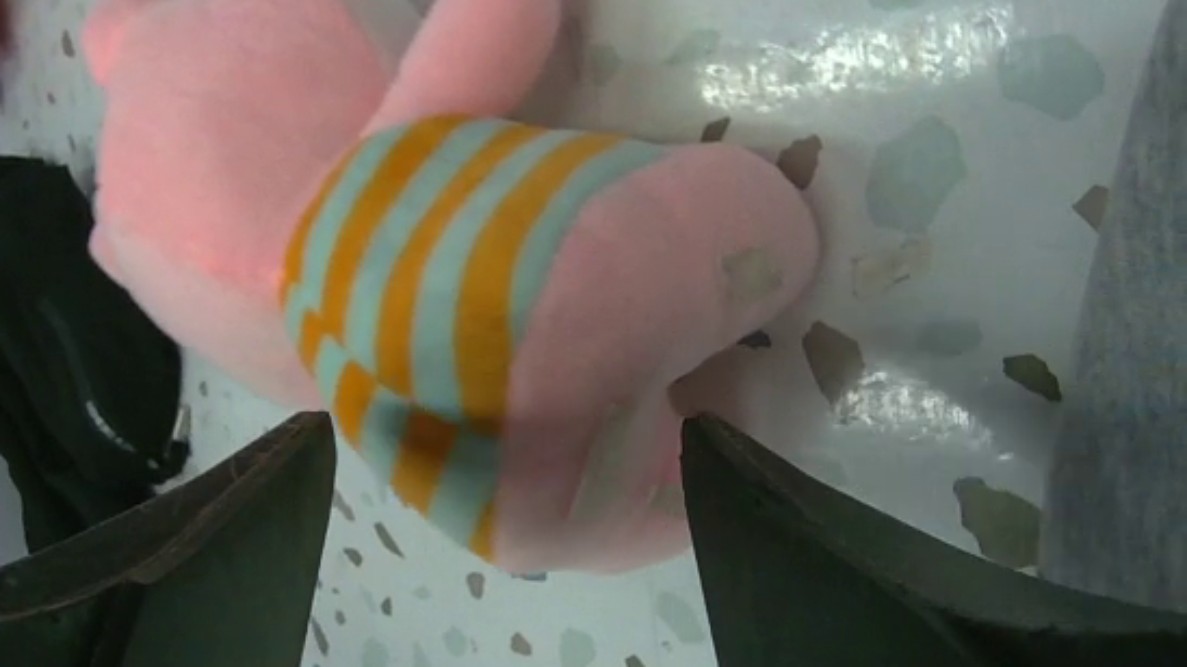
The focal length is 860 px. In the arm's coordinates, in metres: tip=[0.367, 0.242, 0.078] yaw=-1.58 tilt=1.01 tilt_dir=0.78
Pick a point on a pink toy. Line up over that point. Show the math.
Pink toy: pixel (490, 289)
Going straight down, the gripper lands at: (503, 427)
Offset right in the picture ≈ 0.003 m
Offset up in the picture ≈ 0.025 m
Picture right, in the arm's axes = (cos(yaw), sin(yaw)) = (cos(-1.58), sin(-1.58)) = (-0.009, -1.000)
Picture up, in the arm's axes = (-sin(yaw), cos(yaw)) = (1.000, -0.009)
Move = offset right × picture right + offset up × picture up = 0.003 × (-0.009, -1.000) + 0.025 × (1.000, -0.009) = (0.025, -0.003) m
New position = tip + move = (0.367, 0.242) + (0.025, -0.003) = (0.392, 0.239) m
Length of the move = √(0.025² + (-0.003)²) = 0.025 m
Lined up to begin with (within 0.02 m)? 0.025 ≥ 0.02, so no
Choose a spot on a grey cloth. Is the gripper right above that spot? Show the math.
Grey cloth: pixel (1116, 479)
Going straight down, the gripper lands at: (503, 427)
Offset right in the picture ≈ 0.077 m
Offset up in the picture ≈ -0.001 m
Picture right, in the arm's axes = (cos(yaw), sin(yaw)) = (cos(-1.58), sin(-1.58)) = (-0.009, -1.000)
Picture up, in the arm's axes = (-sin(yaw), cos(yaw)) = (1.000, -0.009)
Move = offset right × picture right + offset up × picture up = 0.077 × (-0.009, -1.000) + (-0.001) × (1.000, -0.009) = (-0.002, -0.077) m
New position = tip + move = (0.367, 0.242) + (-0.002, -0.077) = (0.365, 0.165) m
Length of the move = √((-0.002)² + (-0.077)²) = 0.077 m
Lined up (within 0.02 m)? 0.077 ≥ 0.02, so no
